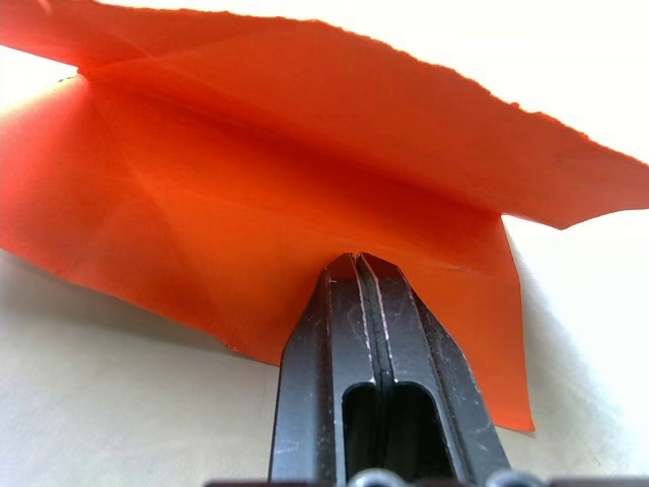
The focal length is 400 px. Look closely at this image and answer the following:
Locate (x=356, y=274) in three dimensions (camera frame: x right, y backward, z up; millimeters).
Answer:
(6, -78, -6)

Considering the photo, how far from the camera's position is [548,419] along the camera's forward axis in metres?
0.106

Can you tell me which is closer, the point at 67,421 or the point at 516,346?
the point at 67,421

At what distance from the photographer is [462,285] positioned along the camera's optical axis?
4.33 inches

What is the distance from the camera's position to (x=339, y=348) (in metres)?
0.061

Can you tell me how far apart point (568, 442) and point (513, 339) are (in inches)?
1.15

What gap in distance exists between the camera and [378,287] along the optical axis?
0.073 metres

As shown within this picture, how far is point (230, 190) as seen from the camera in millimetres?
97

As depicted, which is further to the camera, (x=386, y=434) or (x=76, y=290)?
(x=76, y=290)

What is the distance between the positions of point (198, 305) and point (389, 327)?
4.6cm

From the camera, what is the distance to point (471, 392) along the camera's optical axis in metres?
0.060

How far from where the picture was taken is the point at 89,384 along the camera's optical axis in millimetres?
83

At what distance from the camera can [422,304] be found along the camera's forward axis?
73 millimetres

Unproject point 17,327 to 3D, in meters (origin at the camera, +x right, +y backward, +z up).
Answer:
(-0.066, -0.084, -0.018)

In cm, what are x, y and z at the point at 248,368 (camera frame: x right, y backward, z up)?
(-1.8, -9.4, -3.0)

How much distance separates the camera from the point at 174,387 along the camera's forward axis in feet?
0.289

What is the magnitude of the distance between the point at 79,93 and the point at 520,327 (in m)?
0.131

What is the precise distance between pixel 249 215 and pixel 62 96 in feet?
0.184

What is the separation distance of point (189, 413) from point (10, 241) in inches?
2.04

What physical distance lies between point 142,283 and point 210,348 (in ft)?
0.069
